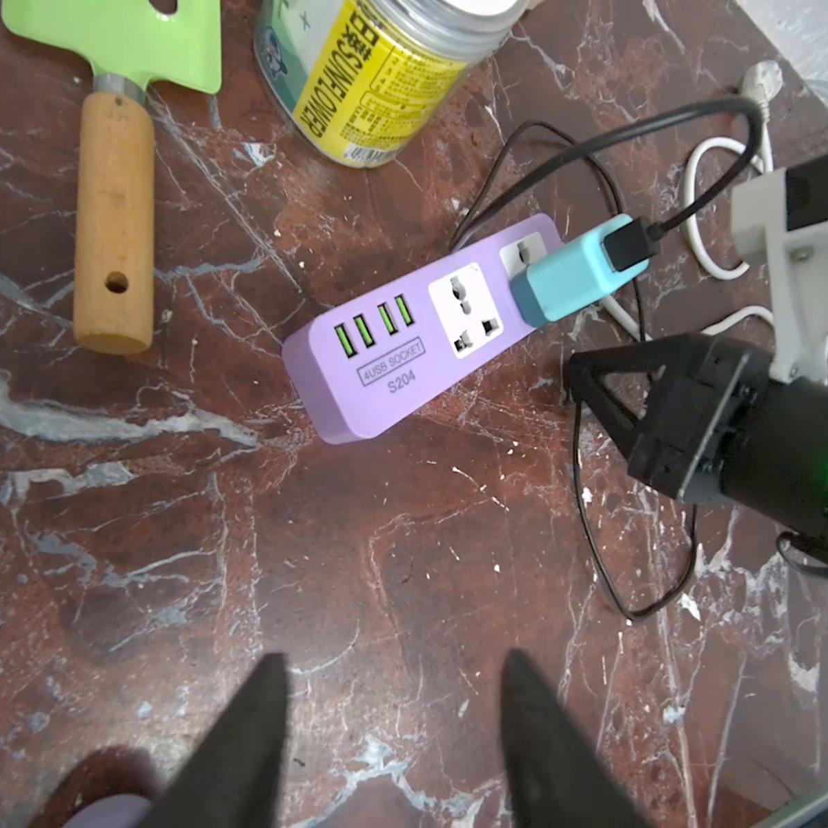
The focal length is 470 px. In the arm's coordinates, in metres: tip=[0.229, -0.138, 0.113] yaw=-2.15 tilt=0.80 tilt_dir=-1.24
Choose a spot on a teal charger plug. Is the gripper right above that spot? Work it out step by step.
Teal charger plug: pixel (575, 277)
Where the gripper would land: (249, 582)
Gap right in the picture ~ 0.113 m
Gap up in the picture ~ 0.116 m
Picture right, in the arm's axes = (cos(yaw), sin(yaw)) = (cos(-2.15), sin(-2.15)) = (-0.547, -0.837)
Picture up, in the arm's axes = (-sin(yaw), cos(yaw)) = (0.837, -0.547)
Move = gap right * picture right + gap up * picture up = 0.113 * (-0.547, -0.837) + 0.116 * (0.837, -0.547) = (0.035, -0.158) m
Target = tip + move = (0.229, -0.138) + (0.035, -0.158) = (0.264, -0.296) m
Distance to move = sqrt(0.035**2 + (-0.158)**2) = 0.162 m
Lined up (within 0.02 m)? 0.162 >= 0.02, so no
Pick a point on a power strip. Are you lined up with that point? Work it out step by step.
Power strip: pixel (381, 352)
Where the gripper would land: (249, 582)
Gap right in the picture ~ 0.040 m
Gap up in the picture ~ 0.083 m
Picture right, in the arm's axes = (cos(yaw), sin(yaw)) = (cos(-2.15), sin(-2.15)) = (-0.547, -0.837)
Picture up, in the arm's axes = (-sin(yaw), cos(yaw)) = (0.837, -0.547)
Move = gap right * picture right + gap up * picture up = 0.040 * (-0.547, -0.837) + 0.083 * (0.837, -0.547) = (0.048, -0.079) m
Target = tip + move = (0.229, -0.138) + (0.048, -0.079) = (0.277, -0.217) m
Distance to move = sqrt(0.048**2 + (-0.079)**2) = 0.092 m
Lined up (within 0.02 m)? 0.092 >= 0.02, so no
